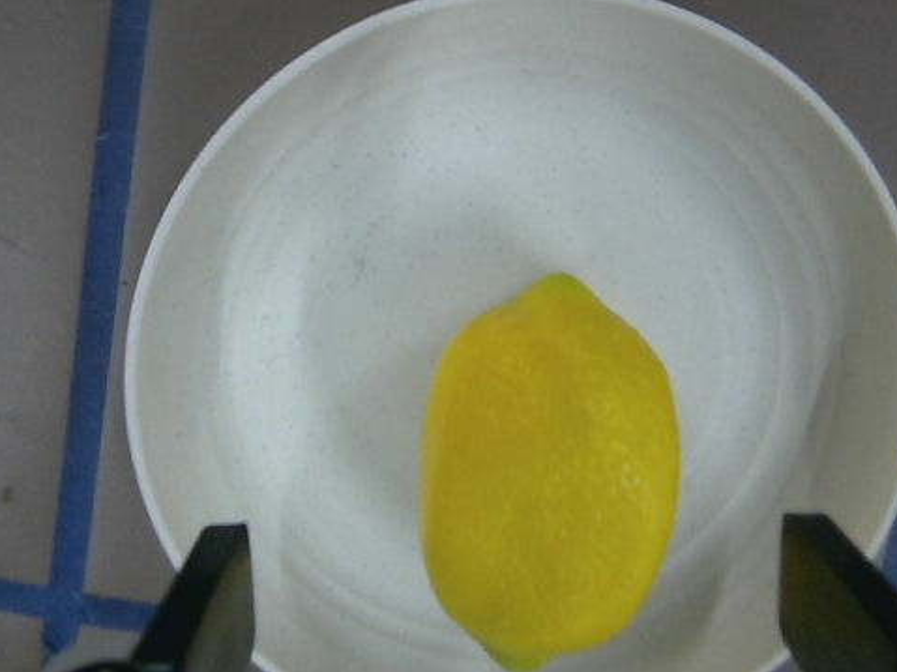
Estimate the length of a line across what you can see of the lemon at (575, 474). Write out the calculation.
Actual span ≈ 5.8 cm
Opposite edges: (423, 469), (679, 478)
Span in pixels = √((679 - 423)² + (478 - 469)²) = 256 px
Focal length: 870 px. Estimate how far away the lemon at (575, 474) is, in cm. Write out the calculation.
Distance from the camera = focal length · actual span / span in pixels = 870 · 5.8 / 256 = 19.7 cm
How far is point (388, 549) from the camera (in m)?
0.244
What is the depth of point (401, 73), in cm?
21.4
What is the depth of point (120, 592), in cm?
25.0
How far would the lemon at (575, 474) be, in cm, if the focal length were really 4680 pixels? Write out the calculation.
Distance from the camera = focal length · actual span / span in pixels = 4680 · 5.8 / 256 = 106.0 cm
